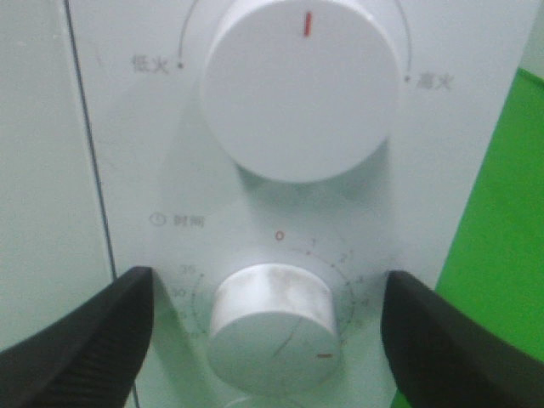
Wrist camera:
(1) Compute the lateral displacement of the bigger white knob at (302, 84) from the center of the fingertips. [mm]
Solution: right: 5 millimeters
(2) Figure out the three-component gripper-frame offset to the small white knob at (272, 327). [mm]
Solution: left: 0 millimeters; down: 1 millimeter; back: 11 millimeters
(3) camera to the bigger white knob at (302, 84) distance pls
[mm]
Solution: 77 millimeters
(4) Please report the up or down distance, in the wrist camera image, between the gripper's pointing line and the bigger white knob at (302, 84). [mm]
Solution: up: 62 millimeters
